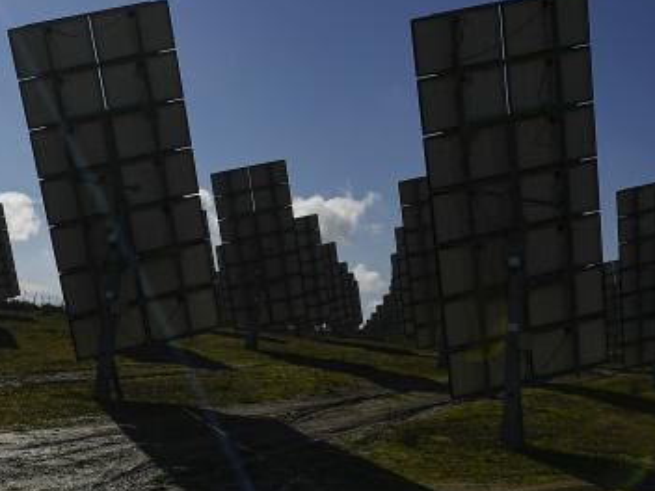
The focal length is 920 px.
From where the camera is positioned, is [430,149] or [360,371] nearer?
[430,149]

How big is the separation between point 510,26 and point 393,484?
33.2 ft

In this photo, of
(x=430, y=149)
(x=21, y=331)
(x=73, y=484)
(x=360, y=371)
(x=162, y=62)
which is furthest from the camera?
(x=21, y=331)

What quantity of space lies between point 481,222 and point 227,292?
34415 millimetres

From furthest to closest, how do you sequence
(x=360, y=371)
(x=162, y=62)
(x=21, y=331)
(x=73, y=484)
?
(x=21, y=331)
(x=360, y=371)
(x=162, y=62)
(x=73, y=484)

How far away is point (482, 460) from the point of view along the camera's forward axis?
19.9m

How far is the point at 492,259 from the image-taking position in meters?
21.2

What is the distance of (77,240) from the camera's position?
80.4 feet

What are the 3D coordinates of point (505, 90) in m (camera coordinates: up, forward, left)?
(3.53, 20.55, -3.98)

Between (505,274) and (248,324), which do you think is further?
(248,324)

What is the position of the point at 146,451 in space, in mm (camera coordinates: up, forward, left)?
(-3958, 18516, 3585)

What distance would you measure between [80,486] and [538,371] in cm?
1101

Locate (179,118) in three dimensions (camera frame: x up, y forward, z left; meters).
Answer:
(3.50, 24.62, 4.05)

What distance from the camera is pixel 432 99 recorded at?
66.5ft

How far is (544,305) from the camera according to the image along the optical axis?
71.3 ft

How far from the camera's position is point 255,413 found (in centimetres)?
2440

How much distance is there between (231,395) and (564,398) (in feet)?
37.6

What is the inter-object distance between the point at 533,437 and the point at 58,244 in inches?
513

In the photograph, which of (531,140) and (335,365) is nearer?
(531,140)

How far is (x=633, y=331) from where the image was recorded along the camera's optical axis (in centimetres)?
4319

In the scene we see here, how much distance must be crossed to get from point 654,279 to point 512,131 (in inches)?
963

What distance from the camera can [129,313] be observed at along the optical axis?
25.1 m

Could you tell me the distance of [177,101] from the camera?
24.5m
